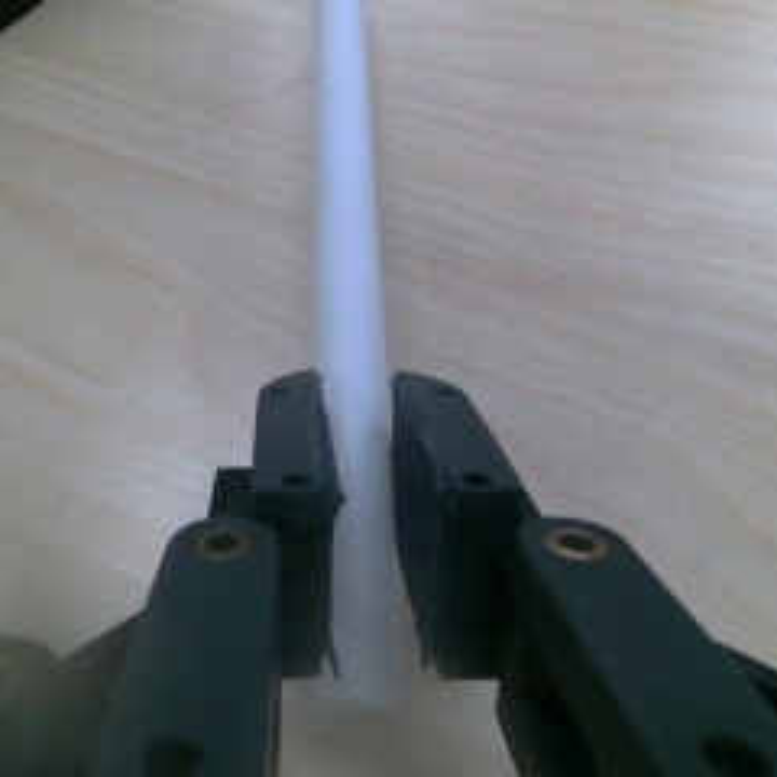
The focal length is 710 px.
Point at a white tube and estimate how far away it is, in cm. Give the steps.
Location: (351, 276)
Endpoints: (317, 355), (385, 350)
Span in pixels = √((385 - 317)² + (355 - 350)²) = 68 px
Real span ≈ 1.2 cm
Distance from the camera = focal length · real span / span in pixels = 710 · 1.2 / 68 = 12.5 cm
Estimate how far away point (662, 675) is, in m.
0.054
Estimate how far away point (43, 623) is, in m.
0.126
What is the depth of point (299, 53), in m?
0.205
